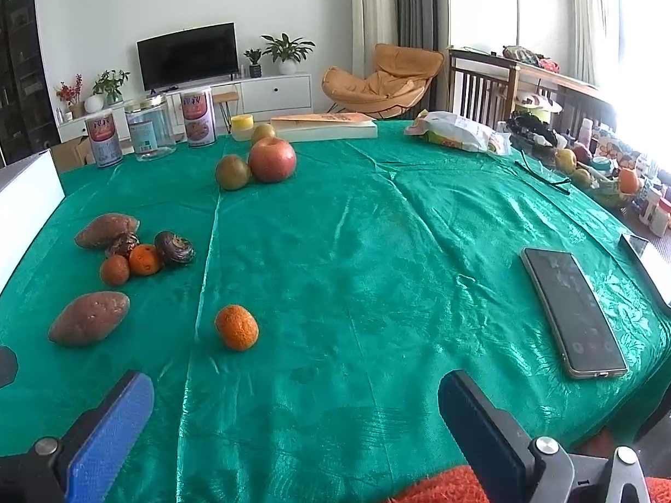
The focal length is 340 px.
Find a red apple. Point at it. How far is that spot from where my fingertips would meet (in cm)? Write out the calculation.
Where the fingertips would meet: at (297, 368), depth ≈ 12.9 cm
Red apple: at (272, 156), depth ≈ 43.1 cm
Forward = object depth − fingertip depth = 43.1 − 12.9 = 30.2 cm
Right of the fingertips ≈ -3.1 cm
Down from the fingertips ≈ -19.5 cm
Distance = √(forward² + right² + down²) = √(30.2² + (-3.1)² + (-19.5)²) = 36.1 cm
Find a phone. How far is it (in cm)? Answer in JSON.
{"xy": [576, 335], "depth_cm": 20.5}
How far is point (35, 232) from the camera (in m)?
0.410
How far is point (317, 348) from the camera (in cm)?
23.6
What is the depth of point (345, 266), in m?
0.306
